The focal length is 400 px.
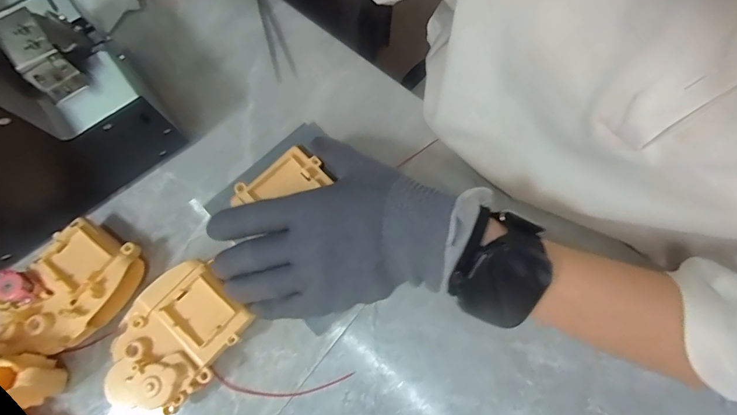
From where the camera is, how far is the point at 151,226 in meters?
0.33

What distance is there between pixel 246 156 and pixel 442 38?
0.22m

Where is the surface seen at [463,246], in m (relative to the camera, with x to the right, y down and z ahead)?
(0.053, 0.021, 0.224)

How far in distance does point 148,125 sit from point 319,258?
6.65 inches

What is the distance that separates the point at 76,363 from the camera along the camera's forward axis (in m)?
0.31

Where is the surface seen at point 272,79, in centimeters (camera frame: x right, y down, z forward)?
(-8.8, -11.6, 36.4)

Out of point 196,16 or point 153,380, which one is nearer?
point 153,380

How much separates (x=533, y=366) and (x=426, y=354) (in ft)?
0.26

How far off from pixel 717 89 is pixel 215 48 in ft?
1.21

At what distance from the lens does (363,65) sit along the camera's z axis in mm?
366

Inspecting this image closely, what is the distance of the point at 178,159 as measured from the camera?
34.4 centimetres

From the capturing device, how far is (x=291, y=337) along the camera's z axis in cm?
31.1

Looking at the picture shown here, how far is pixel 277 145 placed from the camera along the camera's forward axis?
342mm

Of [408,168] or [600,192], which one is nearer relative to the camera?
[600,192]

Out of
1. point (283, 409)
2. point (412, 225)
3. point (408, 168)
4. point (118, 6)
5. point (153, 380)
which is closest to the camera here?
point (412, 225)

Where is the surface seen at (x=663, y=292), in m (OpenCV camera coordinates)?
(0.163, 0.047, 0.222)

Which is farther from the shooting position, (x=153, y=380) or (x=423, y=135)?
(x=423, y=135)

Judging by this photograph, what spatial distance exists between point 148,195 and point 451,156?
0.26 m

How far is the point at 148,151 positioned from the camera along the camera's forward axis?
319 mm

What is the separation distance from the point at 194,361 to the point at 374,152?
0.677 ft

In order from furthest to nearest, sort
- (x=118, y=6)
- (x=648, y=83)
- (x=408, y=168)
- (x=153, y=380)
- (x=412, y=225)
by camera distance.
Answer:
(x=118, y=6) → (x=408, y=168) → (x=153, y=380) → (x=412, y=225) → (x=648, y=83)

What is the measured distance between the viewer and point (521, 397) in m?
0.30

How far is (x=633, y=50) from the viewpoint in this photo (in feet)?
0.60
